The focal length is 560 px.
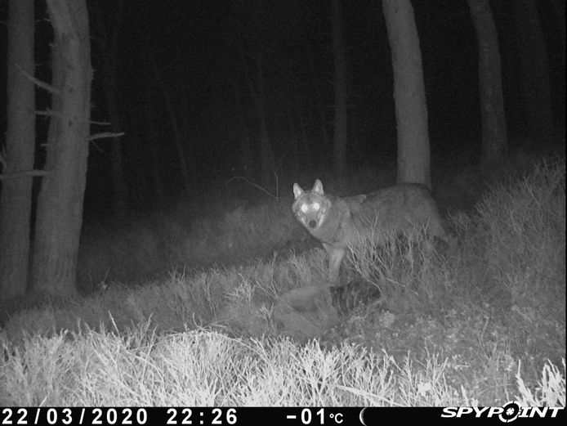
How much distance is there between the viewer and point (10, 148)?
1170 centimetres

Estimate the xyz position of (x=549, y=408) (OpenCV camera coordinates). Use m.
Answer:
(1.54, 1.13, 3.25)

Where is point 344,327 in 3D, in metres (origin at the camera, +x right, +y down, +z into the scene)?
(0.61, 1.16, 5.67)

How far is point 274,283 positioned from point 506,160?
21.6ft

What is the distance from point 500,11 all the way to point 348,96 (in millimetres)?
7073

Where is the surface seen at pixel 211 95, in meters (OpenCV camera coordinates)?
(-4.93, -8.02, 38.25)

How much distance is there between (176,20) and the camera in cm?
2836

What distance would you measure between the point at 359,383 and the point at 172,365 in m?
1.53

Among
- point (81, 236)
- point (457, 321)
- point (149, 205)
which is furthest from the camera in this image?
point (149, 205)

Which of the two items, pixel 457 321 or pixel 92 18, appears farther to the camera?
pixel 92 18

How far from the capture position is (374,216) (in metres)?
7.68

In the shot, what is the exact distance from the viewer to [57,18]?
10156 millimetres

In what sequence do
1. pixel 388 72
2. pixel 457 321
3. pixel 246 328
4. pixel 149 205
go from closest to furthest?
pixel 457 321 → pixel 246 328 → pixel 149 205 → pixel 388 72

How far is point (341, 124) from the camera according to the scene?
1905cm

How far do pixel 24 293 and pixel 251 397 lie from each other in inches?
324

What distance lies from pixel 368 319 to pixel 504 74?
26783 mm

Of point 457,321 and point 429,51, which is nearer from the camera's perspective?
point 457,321

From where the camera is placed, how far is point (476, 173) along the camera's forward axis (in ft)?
38.8

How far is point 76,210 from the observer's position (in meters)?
10.4

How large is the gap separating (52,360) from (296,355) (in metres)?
2.18

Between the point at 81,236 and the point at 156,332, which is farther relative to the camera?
the point at 81,236

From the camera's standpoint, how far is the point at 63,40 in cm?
1022

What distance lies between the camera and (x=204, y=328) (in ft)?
19.7
